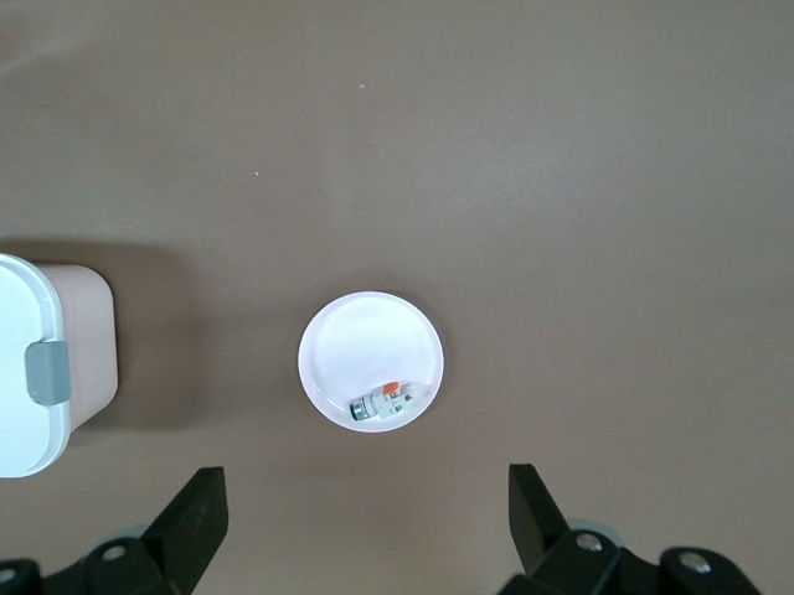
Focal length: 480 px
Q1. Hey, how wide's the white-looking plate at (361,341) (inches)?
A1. About 7.3 inches.

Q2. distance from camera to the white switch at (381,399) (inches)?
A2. About 23.6 inches.

